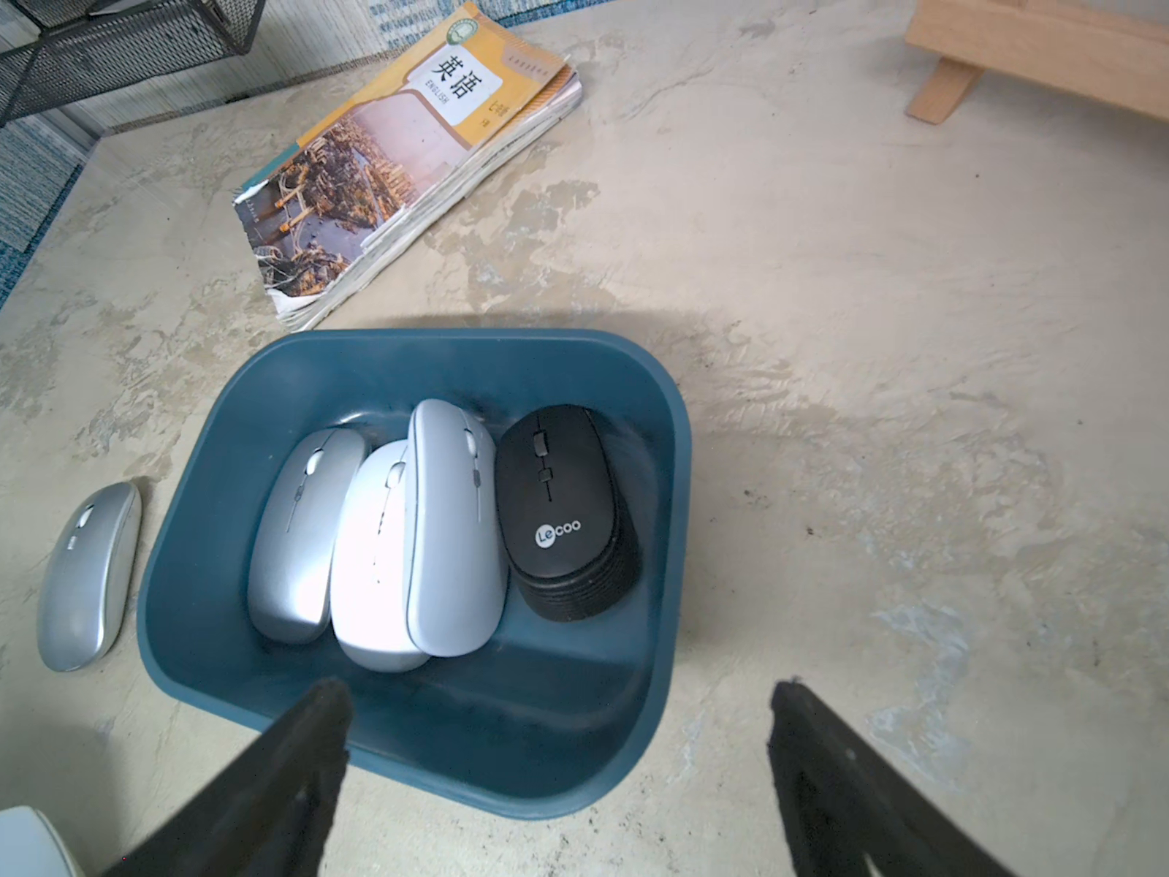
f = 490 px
[request] In this image, is the black mouse narrower than 0.03 m?
[reply] No.
[request] Please tell me the depth of the black mouse as seen from the camera. Give it in metres. No need to be exact. Digits only.
[reply] 0.22
[request] What is the maximum extent of the black mouse? Give it in metres. No need to be exact. Digits only.
[reply] 0.10
